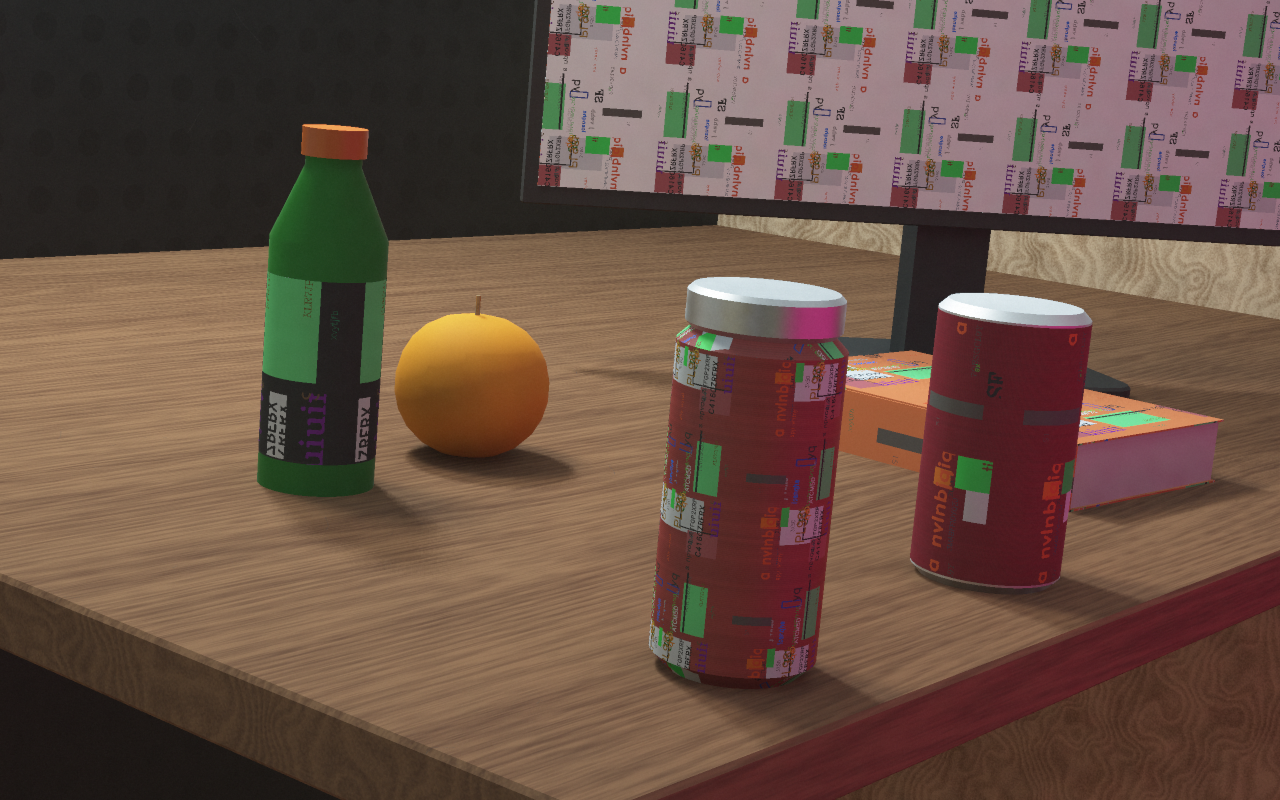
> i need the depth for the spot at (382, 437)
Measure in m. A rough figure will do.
1.1 meters.
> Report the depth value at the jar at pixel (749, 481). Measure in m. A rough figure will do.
0.7 meters.
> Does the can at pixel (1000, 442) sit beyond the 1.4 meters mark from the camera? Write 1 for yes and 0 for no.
0
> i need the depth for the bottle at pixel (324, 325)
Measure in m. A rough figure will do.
0.9 meters.
